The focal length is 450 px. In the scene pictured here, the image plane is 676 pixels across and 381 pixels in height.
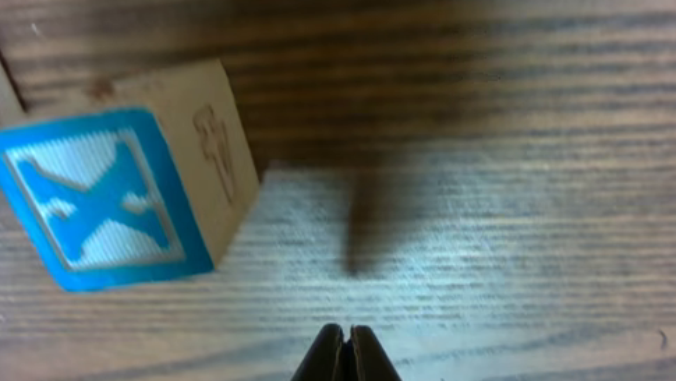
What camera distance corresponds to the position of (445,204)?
3.89 inches

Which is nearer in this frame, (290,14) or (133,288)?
(290,14)

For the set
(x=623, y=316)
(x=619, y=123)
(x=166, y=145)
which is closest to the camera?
(x=166, y=145)

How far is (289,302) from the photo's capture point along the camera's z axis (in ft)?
0.377

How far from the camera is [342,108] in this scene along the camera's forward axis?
9.1 cm

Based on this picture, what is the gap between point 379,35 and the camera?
8.4cm

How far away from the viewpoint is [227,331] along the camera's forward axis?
0.121 meters

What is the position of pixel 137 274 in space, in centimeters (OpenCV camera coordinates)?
(-3.3, 1.4, 7.5)

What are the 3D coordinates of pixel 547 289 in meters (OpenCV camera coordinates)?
(0.050, 0.023, 0.106)

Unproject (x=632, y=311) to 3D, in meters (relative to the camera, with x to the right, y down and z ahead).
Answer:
(0.071, 0.029, 0.107)

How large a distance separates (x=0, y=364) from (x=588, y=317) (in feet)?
0.542

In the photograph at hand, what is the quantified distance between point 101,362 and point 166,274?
7.8 cm

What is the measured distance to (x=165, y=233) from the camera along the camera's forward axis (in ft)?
0.235

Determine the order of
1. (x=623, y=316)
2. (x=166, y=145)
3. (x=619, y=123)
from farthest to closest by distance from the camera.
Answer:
1. (x=623, y=316)
2. (x=619, y=123)
3. (x=166, y=145)

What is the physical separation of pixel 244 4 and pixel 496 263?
3.05 inches

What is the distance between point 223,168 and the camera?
0.274 feet

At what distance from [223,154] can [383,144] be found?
0.107ft

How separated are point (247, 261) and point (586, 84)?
0.083 metres

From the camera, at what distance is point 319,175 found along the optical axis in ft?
0.323

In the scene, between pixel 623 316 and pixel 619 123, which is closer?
pixel 619 123

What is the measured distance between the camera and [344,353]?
0.278ft

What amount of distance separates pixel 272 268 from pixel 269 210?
0.64 inches
